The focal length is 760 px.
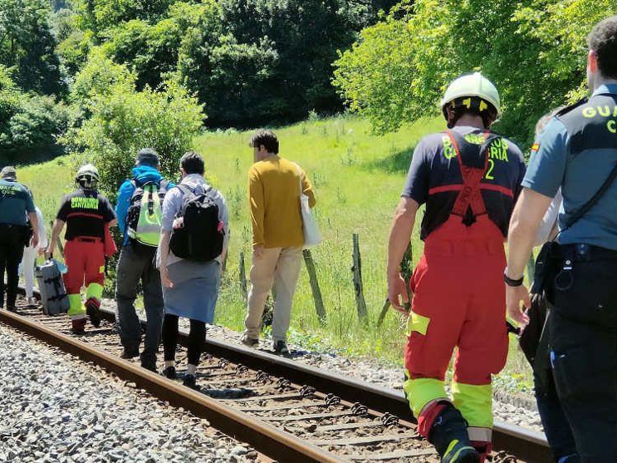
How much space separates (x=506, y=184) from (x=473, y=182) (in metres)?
0.22

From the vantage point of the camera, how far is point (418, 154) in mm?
4064

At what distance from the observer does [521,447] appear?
4651mm

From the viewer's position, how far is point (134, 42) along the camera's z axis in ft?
244

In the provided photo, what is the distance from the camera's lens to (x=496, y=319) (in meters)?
4.03

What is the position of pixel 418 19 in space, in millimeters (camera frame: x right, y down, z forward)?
(4857, -9311, 33167)

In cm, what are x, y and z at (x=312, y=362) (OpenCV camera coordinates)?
(4, 139, 805)

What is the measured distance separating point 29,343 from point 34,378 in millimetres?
2336

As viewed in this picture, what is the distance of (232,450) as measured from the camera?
16.5 ft

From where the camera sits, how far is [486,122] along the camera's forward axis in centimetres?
430

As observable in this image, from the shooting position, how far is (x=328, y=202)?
1154 inches

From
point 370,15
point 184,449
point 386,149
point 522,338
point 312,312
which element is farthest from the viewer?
point 370,15

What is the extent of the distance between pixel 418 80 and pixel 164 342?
28.5 m

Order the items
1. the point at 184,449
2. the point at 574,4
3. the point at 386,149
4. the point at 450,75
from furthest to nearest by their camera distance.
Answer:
the point at 386,149, the point at 450,75, the point at 574,4, the point at 184,449

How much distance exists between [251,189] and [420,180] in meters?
4.40

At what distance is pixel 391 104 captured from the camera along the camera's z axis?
40.4m

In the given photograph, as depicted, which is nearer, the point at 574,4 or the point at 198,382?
the point at 198,382

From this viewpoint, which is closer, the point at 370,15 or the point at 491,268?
the point at 491,268

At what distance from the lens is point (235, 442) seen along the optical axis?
5.26 metres

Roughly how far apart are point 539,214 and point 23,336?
8.68m

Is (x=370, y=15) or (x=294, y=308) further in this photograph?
(x=370, y=15)

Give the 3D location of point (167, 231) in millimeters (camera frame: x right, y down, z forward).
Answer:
(-1285, 0, 6930)

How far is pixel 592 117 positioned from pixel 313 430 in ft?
11.1
